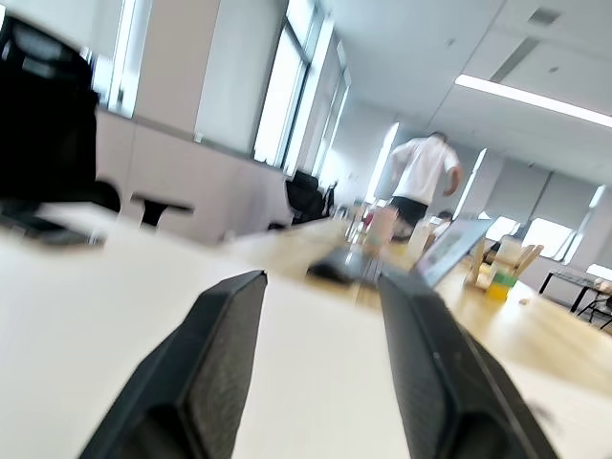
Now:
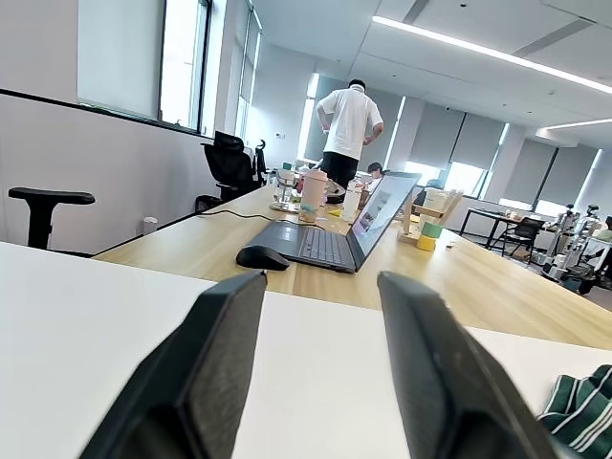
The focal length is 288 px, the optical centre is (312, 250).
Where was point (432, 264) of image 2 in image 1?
[502, 314]
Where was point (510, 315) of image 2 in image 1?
[585, 375]
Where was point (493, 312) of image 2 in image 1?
[567, 369]
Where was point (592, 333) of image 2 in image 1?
out of view
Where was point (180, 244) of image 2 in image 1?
[262, 251]
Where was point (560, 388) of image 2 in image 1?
out of view
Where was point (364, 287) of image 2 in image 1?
hidden
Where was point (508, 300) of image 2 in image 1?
[586, 363]
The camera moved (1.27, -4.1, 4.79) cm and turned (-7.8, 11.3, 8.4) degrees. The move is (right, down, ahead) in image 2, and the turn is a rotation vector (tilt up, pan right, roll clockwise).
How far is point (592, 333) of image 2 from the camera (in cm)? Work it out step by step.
Match in image 1: out of view, so can't triangulate
Depth ≈ 53.1 cm
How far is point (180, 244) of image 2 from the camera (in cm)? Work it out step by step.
Match in image 1: (262, 251)
Lens distortion: small
Without the rotation = (262, 251) rotated by (7.8, -11.3, -8.4) degrees = (198, 223)
Disparity in y = 223 − 244 = -21 px
Pixels from centre = 223 − 250 = -27 px
Depth = (focal length × move down − pixels from centre × move ahead) ÷ disparity = (288 × (-4.1) − (-27) × 4.79) ÷ (-21) = (-1180.8 − (-129.33)) ÷ (-21) = -1051.47 ÷ (-21) = 50.1 cm
